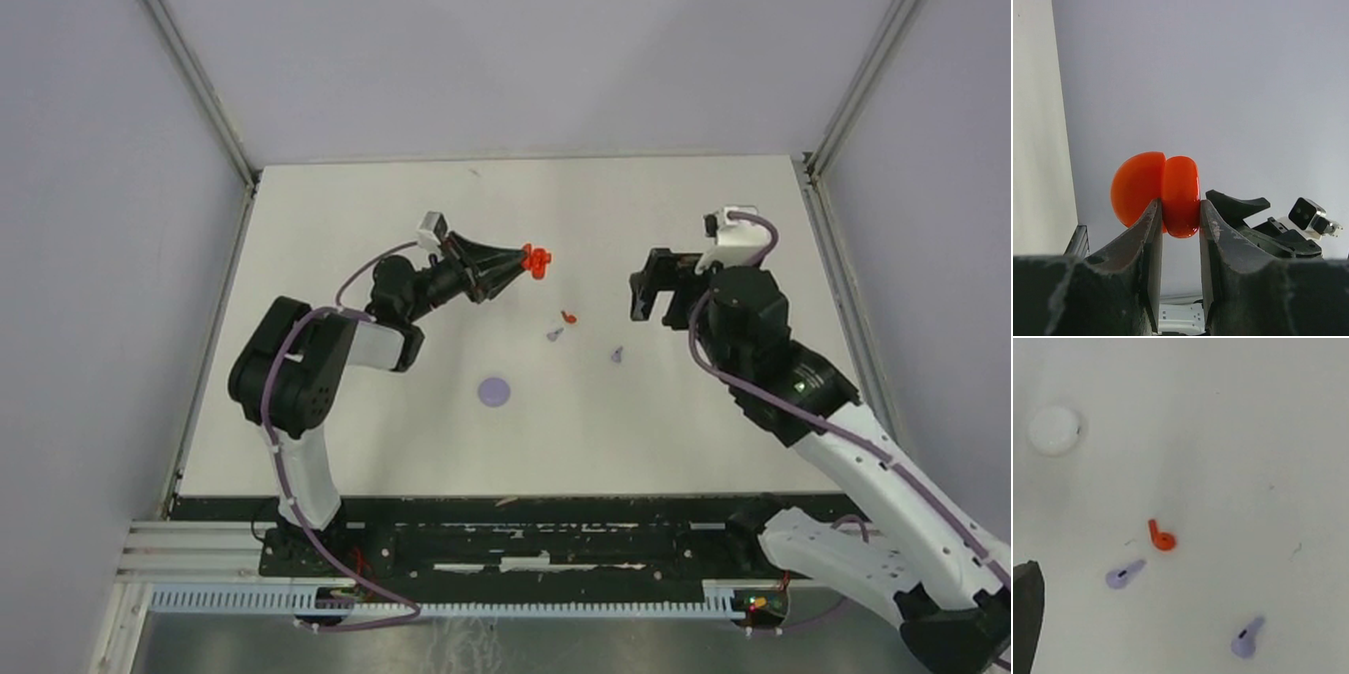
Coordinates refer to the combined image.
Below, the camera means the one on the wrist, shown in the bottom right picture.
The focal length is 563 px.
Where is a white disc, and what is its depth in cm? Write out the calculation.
Location: (1053, 430)
Opposite edges: (1027, 431), (1080, 431)
Size in the image = 1080 − 1027 = 53 px
Real size ≈ 5.0 cm
Distance = focal length × real size / size in the image = 563 × 5.0 / 53 = 53.1 cm
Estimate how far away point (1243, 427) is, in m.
0.49
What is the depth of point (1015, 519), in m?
0.49
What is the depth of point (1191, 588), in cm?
43.9
